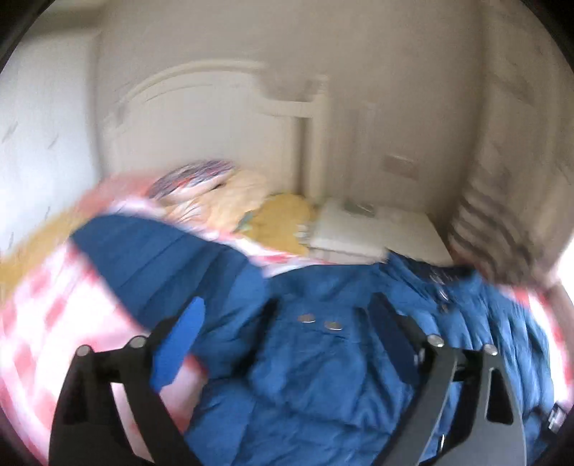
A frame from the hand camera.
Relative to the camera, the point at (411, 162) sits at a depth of 83.4 centimetres.
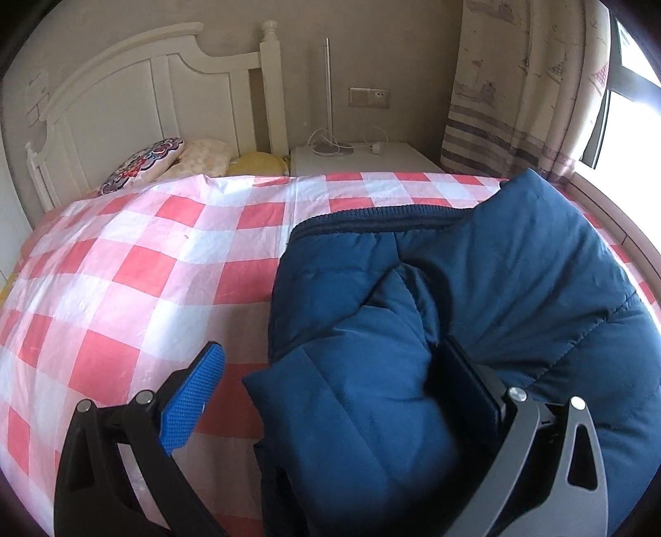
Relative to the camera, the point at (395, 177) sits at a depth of 38.2 centimetres.
